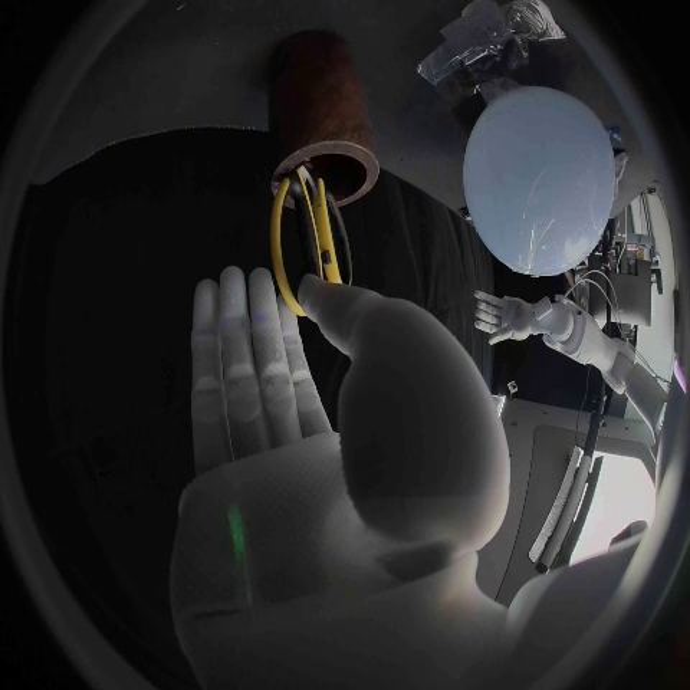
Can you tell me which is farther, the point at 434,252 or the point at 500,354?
the point at 500,354

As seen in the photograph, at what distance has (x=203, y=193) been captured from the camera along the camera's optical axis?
37.7cm

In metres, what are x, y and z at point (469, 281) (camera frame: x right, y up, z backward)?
(1.121, 0.443, -1.425)

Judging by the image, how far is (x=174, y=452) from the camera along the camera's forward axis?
385 millimetres

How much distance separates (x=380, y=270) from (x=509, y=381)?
9.570ft

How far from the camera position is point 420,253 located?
36.25 inches

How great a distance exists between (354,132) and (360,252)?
610mm

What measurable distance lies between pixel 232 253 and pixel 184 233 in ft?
0.452

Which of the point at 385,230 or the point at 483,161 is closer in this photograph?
the point at 483,161

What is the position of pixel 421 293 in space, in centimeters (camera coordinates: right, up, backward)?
(42.9, 21.4, -94.9)

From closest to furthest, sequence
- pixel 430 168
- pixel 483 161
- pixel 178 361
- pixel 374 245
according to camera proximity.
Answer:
pixel 483 161, pixel 430 168, pixel 178 361, pixel 374 245

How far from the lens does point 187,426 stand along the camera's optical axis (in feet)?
1.338

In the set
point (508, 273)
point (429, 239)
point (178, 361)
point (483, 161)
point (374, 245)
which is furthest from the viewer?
point (508, 273)

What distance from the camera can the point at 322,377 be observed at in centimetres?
67.2

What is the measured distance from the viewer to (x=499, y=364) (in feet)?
7.741

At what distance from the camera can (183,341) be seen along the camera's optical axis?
1.301ft

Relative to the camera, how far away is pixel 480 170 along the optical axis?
0.136 metres

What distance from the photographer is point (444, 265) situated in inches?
43.57

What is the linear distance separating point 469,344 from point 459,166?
5.214 feet

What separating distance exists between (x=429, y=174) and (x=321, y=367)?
1.798ft

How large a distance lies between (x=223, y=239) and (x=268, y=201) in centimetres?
15.6

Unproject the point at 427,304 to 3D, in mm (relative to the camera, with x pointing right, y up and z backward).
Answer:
(482, 180, -992)

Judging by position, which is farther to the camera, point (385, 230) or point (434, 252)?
point (434, 252)
